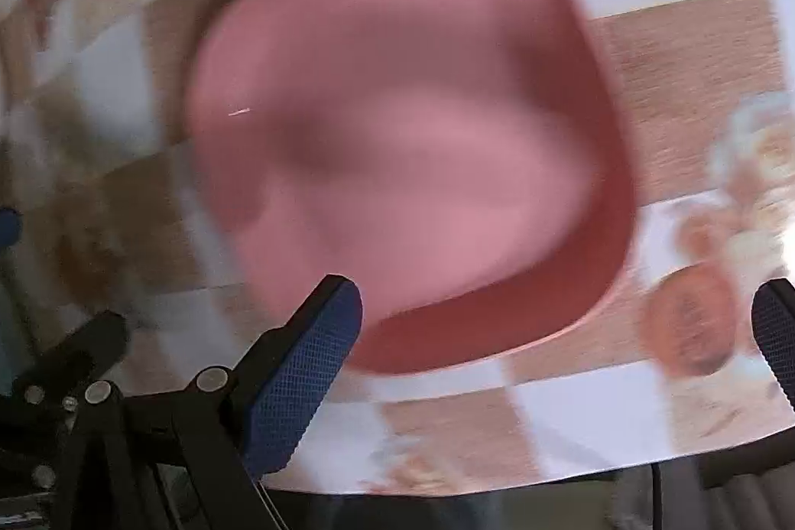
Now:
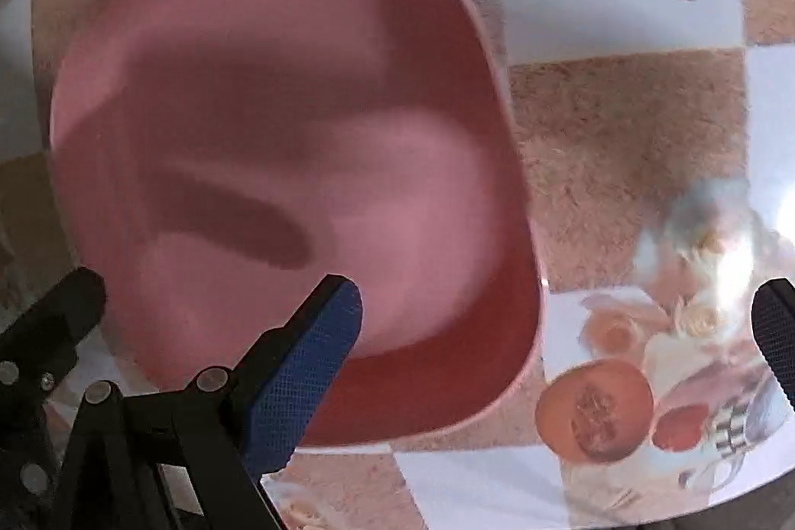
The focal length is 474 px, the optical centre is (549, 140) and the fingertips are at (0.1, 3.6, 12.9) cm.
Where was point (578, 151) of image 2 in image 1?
[649, 82]
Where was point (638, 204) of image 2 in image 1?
[704, 120]
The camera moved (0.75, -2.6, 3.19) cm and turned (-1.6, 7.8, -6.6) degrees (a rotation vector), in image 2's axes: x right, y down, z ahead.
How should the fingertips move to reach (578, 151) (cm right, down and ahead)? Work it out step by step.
Match in image 1: (649, 82)
Lens distortion: small
With the camera's turn undone = (649, 82) rotated by (1.6, -7.8, 6.6) degrees = (590, 78)
Shift in y = 78 - 151 = -73 px
Pixels from centre = 78 - 140 = -62 px
Depth = (focal length * move down - pixels from centre * move ahead) / shift = (474 * (-2.6) - (-62) * 3.19) / (-73) = (-1232.4 - (-197.78)) / (-73) = -1034.62 / (-73) = 14.2 cm
Right of the camera = (x - centre x) * depth / focal length = (578 - 549) * 14.2 / 474 = 0.9 cm
Down from the camera = (y - centre y) * depth / focal length = (151 - 140) * 14.2 / 474 = 0.3 cm
Offset = (right, down, depth) - fingertips = (0.9, 0.3, 14.2) - (0.1, 3.6, 12.9) = (0.8, -3.3, 1.3) cm
Between the fingers? no
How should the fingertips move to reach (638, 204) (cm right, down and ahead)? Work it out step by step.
Match in image 1: (704, 120)
Lens distortion: small
With the camera's turn undone = (704, 120) rotated by (1.6, -7.8, 6.6) degrees = (637, 121)
Shift in y = 121 - 204 = -83 px
Pixels from centre = 121 - 140 = -19 px
Depth = (focal length * move down - pixels from centre * move ahead) / shift = (474 * (-2.6) - (-19) * 3.19) / (-83) = (-1232.4 - (-60.61)) / (-83) = -1171.79 / (-83) = 14.1 cm
Right of the camera = (x - centre x) * depth / focal length = (638 - 549) * 14.1 / 474 = 2.6 cm
Down from the camera = (y - centre y) * depth / focal length = (204 - 140) * 14.1 / 474 = 1.9 cm
Offset = (right, down, depth) - fingertips = (2.6, 1.9, 14.1) - (0.1, 3.6, 12.9) = (2.5, -1.7, 1.2) cm
Between the fingers? no
